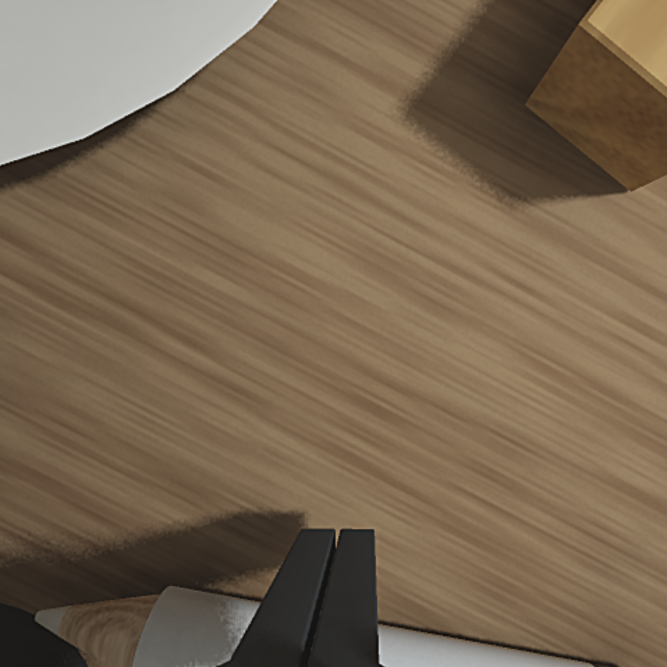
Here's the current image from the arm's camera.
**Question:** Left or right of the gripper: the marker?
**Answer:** Left

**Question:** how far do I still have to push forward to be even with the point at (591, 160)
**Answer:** Around 0.8 inches

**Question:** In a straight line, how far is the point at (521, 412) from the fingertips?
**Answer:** Around 1.9 inches

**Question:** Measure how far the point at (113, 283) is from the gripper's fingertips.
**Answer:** Around 2.8 inches

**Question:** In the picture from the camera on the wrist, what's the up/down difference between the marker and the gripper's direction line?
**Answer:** 0.6 inches down

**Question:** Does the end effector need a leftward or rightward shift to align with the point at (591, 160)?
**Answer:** Right

